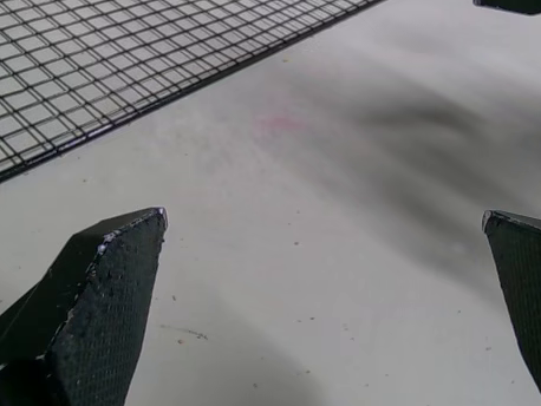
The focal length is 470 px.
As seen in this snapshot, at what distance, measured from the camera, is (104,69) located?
21.8cm

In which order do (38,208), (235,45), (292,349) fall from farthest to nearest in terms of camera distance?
1. (235,45)
2. (38,208)
3. (292,349)

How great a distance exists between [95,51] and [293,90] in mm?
99

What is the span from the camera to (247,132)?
0.201 meters

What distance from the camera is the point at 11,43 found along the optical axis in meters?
0.222

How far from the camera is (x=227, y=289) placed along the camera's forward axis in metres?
0.149

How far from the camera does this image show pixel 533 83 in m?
0.263

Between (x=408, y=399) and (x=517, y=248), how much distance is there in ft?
0.215

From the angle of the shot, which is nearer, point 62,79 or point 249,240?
point 249,240

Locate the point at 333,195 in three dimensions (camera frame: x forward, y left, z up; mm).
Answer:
(183, -25, 3)

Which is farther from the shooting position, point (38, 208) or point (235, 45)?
point (235, 45)

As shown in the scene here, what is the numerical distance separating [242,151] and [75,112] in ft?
0.237

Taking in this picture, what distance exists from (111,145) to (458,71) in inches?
7.66

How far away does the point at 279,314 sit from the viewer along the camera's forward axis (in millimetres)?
145

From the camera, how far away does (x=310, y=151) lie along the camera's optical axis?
19.8 centimetres

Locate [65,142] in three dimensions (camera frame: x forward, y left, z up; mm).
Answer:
(182, 80, 24)

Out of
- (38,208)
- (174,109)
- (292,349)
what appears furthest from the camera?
(174,109)

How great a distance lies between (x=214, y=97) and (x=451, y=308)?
0.135m

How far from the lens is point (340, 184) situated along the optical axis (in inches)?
7.38

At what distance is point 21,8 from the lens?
0.243 metres

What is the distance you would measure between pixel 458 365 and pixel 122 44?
0.680 ft

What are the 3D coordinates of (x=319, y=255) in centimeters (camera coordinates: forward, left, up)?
(16.2, -1.7, -1.8)
